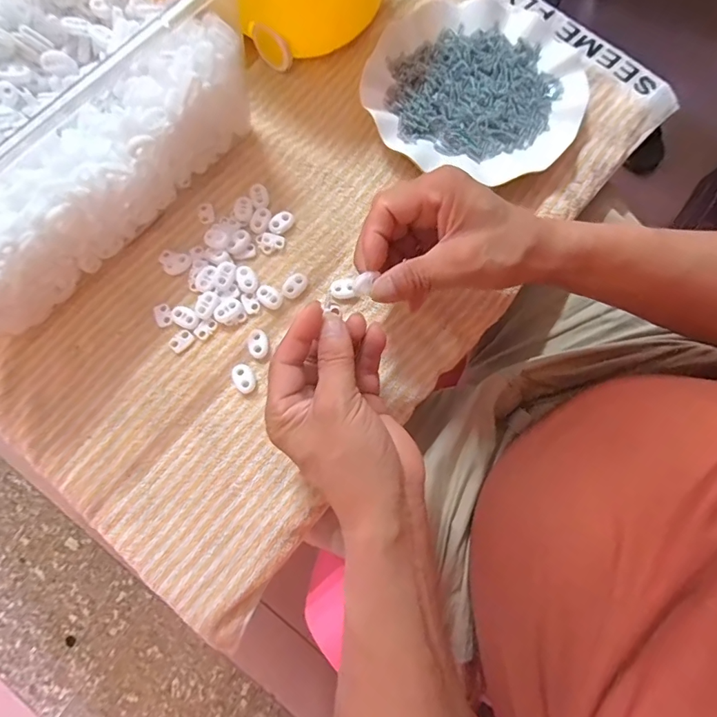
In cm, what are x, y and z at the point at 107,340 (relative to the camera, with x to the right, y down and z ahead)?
(-19.8, -1.4, 34.3)

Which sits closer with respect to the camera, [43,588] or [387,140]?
[387,140]

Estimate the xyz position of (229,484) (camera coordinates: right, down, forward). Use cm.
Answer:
(-9.4, 9.1, 31.7)

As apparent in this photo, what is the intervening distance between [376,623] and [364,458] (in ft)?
0.292

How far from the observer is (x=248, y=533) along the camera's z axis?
309 millimetres

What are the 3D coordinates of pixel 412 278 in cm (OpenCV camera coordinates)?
(3.4, -5.0, 27.3)

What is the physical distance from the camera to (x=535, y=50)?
385mm

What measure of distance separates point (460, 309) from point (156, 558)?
0.944 feet

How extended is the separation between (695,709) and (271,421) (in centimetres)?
23.9

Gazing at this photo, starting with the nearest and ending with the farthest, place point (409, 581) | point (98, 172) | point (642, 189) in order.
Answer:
point (409, 581) → point (98, 172) → point (642, 189)

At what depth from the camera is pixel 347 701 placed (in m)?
0.240

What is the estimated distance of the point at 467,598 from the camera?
33.8 centimetres

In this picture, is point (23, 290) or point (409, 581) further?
point (23, 290)

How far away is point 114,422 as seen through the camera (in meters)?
0.329

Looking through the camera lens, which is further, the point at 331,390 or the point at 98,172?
the point at 98,172

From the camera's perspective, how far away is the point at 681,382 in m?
0.326

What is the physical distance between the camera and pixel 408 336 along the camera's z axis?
0.339m

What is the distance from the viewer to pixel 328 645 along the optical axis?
0.294 metres

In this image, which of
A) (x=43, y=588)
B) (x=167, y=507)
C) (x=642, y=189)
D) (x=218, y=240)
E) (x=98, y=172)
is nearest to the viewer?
(x=98, y=172)

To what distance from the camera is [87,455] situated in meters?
0.321

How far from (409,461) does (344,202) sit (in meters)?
0.226

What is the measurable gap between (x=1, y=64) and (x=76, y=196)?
0.505 feet

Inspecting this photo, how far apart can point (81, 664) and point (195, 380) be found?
710 millimetres
